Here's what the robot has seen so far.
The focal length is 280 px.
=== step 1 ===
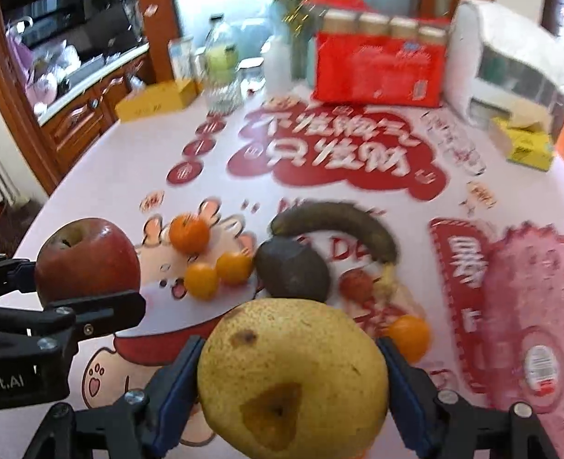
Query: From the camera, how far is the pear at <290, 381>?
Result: about 7 cm
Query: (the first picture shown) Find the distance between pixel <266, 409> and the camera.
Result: about 7 cm
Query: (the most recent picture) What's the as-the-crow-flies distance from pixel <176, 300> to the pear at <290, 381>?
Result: about 21 cm
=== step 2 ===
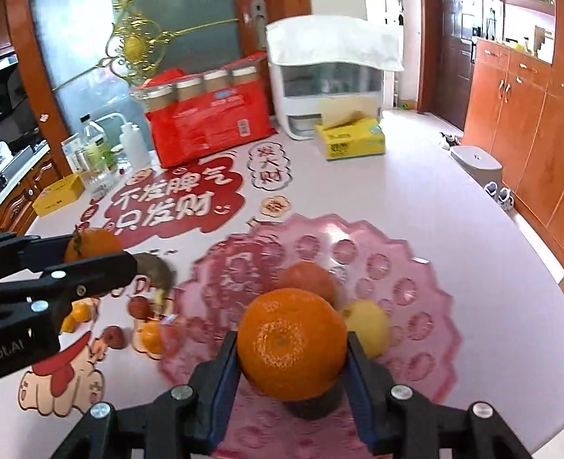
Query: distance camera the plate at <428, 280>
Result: about 25 cm
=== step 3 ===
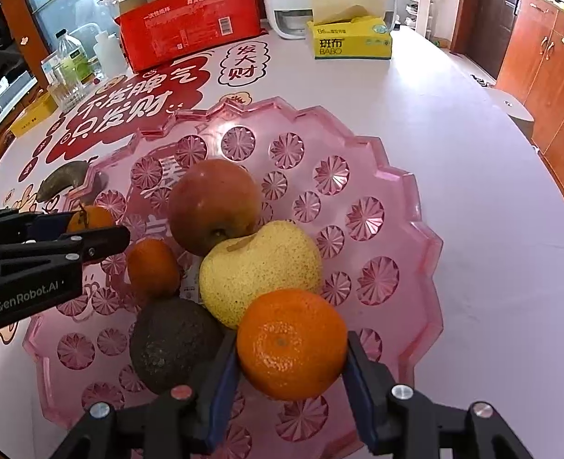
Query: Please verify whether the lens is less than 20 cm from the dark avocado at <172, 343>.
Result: yes
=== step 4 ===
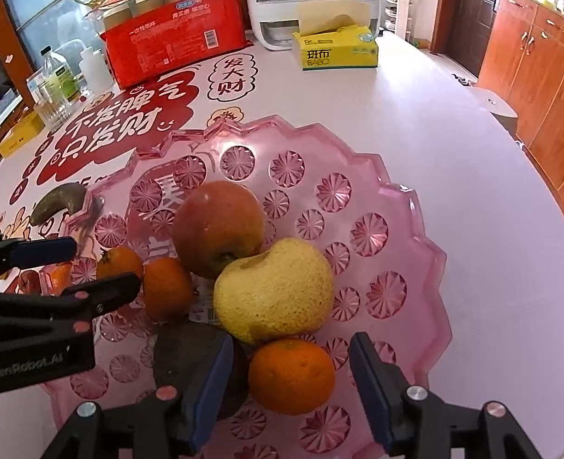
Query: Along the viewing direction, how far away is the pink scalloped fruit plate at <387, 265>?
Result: about 16 cm
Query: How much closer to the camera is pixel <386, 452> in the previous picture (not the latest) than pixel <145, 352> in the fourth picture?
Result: 12 cm
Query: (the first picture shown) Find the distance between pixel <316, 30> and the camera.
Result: about 43 cm
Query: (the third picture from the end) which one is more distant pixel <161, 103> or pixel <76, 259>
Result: pixel <161, 103>
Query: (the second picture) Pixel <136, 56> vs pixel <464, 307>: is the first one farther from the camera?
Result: yes
